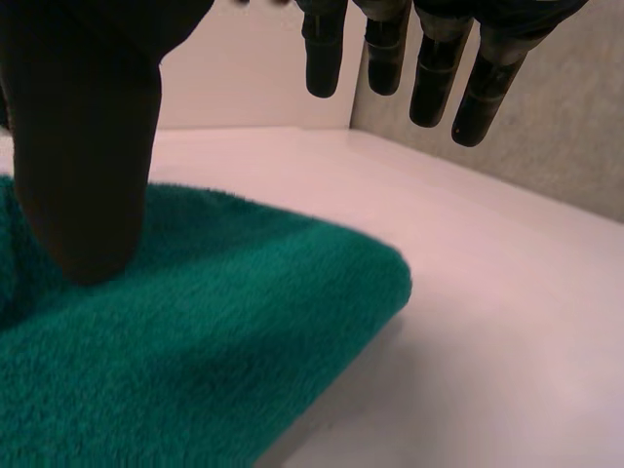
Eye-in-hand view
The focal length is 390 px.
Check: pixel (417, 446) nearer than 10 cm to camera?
No.
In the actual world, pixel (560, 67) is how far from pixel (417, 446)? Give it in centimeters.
60.6 cm.
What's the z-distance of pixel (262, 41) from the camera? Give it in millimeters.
680 mm.
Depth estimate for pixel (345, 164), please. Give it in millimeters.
599 mm.
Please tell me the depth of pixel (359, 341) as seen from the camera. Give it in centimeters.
20.0 cm.
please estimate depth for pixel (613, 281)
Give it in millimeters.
364 mm.
